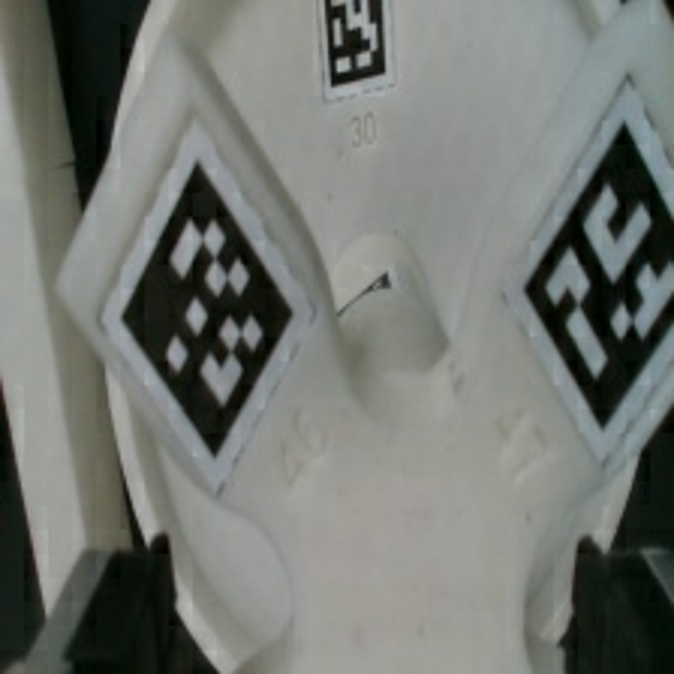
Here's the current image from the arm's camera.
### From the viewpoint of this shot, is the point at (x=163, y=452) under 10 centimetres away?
no

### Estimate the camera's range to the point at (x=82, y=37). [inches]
Its depth is about 6.8 inches.

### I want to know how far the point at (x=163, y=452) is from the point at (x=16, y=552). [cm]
I get 7.4 centimetres.

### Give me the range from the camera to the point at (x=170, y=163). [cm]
6.9 centimetres, roughly.

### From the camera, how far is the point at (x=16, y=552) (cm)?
20.7 centimetres, roughly.

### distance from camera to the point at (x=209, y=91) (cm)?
Somewhere near 6.8 centimetres.

